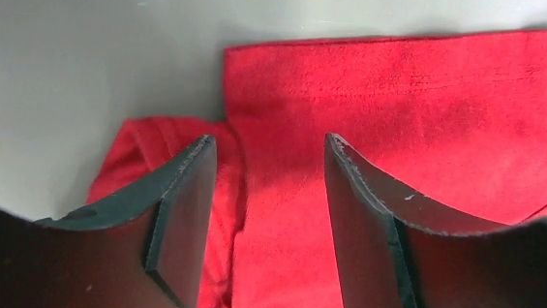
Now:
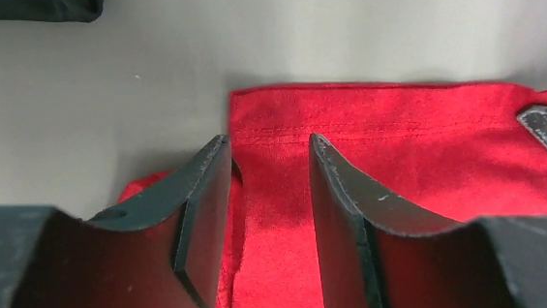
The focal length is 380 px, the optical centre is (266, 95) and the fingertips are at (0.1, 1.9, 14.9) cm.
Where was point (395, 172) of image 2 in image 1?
[399, 128]
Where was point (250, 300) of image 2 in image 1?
[251, 257]
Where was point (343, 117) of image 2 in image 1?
[342, 73]
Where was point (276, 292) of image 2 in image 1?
[279, 248]
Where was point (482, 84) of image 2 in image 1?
[489, 35]
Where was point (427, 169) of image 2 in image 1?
[433, 124]
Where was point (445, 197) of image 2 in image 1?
[453, 152]
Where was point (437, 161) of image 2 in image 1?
[443, 115]
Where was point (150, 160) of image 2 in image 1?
[147, 100]
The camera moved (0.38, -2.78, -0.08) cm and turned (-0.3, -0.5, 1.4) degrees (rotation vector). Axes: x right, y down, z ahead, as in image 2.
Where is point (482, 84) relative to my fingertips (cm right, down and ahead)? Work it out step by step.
Match in image 1: (489, 35)
Lens distortion: small
With the camera's turn undone = (489, 35) rotated by (0.3, 0.5, -1.4) degrees = (492, 27)
Disparity in y = 27 - 84 = -57 px
Pixels from centre = 27 - 95 = -68 px
Depth = (focal length * move down - pixels from centre * move ahead) / disparity = (380 * (-2.78) - (-68) * (-0.08)) / (-57) = (-1056.4 - 5.44) / (-57) = -1061.84 / (-57) = 18.6 cm
Right of the camera = (x - centre x) * depth / focal length = (482 - 266) * 18.6 / 380 = 10.6 cm
Down from the camera = (y - centre y) * depth / focal length = (84 - 95) * 18.6 / 380 = -0.5 cm
From the fingertips = (right, down, depth) - fingertips = (10.6, -0.5, 18.6) - (0.1, 1.9, 14.9) = (10.5, -2.4, 3.7) cm
If I closed now, would that point be between the fingertips? no
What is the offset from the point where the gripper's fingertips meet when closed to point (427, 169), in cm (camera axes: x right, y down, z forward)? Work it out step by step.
Match in image 1: (433, 124)
Lens distortion: small
With the camera's turn undone = (433, 124) rotated by (0.3, 0.5, -1.4) degrees = (438, 118)
Disparity in y = 118 - 169 = -51 px
Pixels from centre = 118 - 95 = 23 px
Depth = (focal length * move down - pixels from centre * move ahead) / disparity = (380 * (-2.78) - 23 * (-0.08)) / (-51) = (-1056.4 - (-1.84)) / (-51) = -1054.56 / (-51) = 20.7 cm
Right of the camera = (x - centre x) * depth / focal length = (427 - 266) * 20.7 / 380 = 8.8 cm
Down from the camera = (y - centre y) * depth / focal length = (169 - 95) * 20.7 / 380 = 4.0 cm
From the fingertips = (right, down, depth) - fingertips = (8.8, 4.0, 20.7) - (0.1, 1.9, 14.9) = (8.7, 2.1, 5.8) cm
If I closed now, would that point be between the fingertips? no
